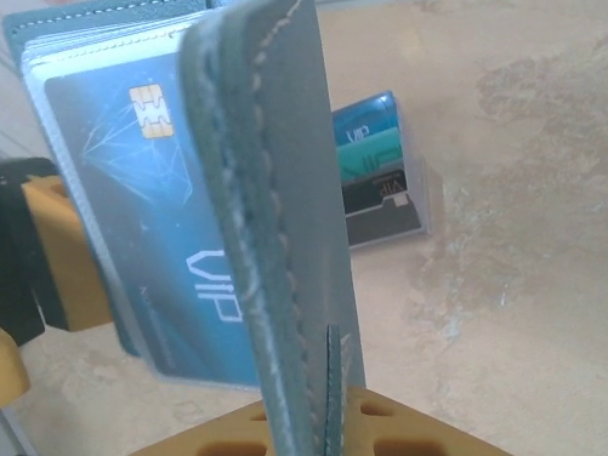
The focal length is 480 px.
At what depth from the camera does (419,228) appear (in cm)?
41.3

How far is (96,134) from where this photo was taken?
0.11 m

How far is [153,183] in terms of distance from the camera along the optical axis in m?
0.11

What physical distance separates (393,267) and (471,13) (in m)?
0.34

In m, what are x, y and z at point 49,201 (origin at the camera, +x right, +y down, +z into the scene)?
(-0.085, -0.009, 0.161)

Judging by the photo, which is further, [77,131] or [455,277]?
[455,277]

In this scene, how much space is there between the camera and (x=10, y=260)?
0.18 metres

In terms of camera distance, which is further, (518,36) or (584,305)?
(518,36)

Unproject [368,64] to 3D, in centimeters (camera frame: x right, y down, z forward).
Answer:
(8.1, -20.5, 60.4)

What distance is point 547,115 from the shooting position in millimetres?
418

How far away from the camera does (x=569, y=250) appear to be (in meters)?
0.34

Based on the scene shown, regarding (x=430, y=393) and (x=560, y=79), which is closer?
(x=430, y=393)

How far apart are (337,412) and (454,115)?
0.46 metres

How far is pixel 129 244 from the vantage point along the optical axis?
123 mm

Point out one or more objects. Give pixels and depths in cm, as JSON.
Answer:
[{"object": "open card holder", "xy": [267, 170], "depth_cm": 5.3}, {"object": "worktop", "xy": [564, 194], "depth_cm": 36.9}, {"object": "small black stand", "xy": [388, 220], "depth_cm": 41.5}, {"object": "blue credit card", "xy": [165, 244], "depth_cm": 11.8}]

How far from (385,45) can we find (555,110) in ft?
0.85

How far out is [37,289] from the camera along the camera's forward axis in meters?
0.18

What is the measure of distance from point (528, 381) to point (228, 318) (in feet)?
0.87
